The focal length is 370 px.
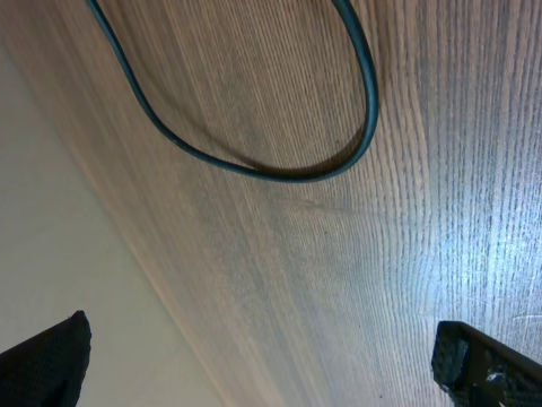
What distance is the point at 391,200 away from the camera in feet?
0.651

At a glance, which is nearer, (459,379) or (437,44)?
(459,379)

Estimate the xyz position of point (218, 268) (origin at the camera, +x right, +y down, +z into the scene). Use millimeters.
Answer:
(-52, 64, 362)

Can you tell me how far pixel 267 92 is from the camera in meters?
0.204

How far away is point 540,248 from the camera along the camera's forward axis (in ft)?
0.547

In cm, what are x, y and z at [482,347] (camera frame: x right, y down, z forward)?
(4.6, 3.1, 7.9)

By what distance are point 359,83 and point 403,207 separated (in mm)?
70

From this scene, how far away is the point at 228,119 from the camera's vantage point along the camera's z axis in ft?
0.767

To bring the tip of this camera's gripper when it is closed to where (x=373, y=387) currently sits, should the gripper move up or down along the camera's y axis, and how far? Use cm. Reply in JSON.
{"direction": "down", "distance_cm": 12.7}

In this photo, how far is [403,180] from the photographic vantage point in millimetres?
187

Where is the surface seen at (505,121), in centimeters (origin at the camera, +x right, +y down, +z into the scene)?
(9.3, -3.3, 14.5)

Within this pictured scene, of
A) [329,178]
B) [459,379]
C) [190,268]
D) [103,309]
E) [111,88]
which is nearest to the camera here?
[459,379]

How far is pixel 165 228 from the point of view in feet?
1.241

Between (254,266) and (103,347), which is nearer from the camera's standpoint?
(254,266)

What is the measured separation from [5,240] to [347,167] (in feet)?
1.205

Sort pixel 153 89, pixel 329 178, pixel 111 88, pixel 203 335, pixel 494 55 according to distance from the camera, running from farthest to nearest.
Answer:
pixel 203 335
pixel 111 88
pixel 153 89
pixel 329 178
pixel 494 55

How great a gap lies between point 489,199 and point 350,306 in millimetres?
139

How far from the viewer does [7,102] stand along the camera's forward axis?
0.364m

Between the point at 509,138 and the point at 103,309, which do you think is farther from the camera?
the point at 103,309

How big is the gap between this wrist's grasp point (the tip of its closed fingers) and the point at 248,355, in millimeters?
382

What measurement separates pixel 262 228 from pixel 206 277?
13.9 cm

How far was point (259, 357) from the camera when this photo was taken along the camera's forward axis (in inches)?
17.04

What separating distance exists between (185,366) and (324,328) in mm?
350

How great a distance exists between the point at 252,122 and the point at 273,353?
0.910ft

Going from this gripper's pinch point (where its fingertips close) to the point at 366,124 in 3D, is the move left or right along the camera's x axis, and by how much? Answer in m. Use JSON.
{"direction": "right", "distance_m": 0.044}

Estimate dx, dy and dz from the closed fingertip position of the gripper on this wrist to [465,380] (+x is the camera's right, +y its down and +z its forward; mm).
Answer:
(46, 6, -10)

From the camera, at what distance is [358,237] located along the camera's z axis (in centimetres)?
22.8
